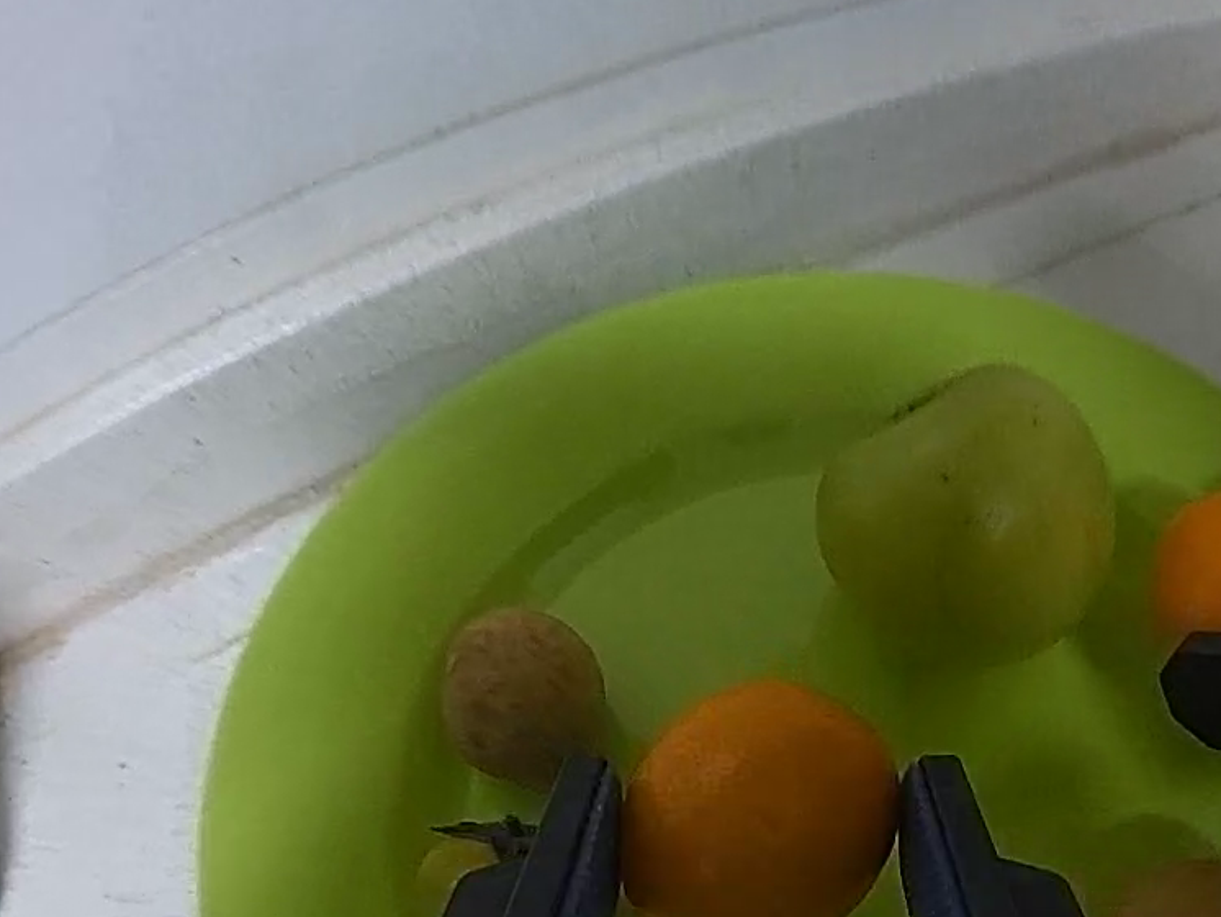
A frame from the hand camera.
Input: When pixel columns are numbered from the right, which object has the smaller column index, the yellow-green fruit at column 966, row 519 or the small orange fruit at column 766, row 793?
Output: the yellow-green fruit
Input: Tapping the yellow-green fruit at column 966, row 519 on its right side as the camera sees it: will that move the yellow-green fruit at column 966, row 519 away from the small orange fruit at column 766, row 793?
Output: no
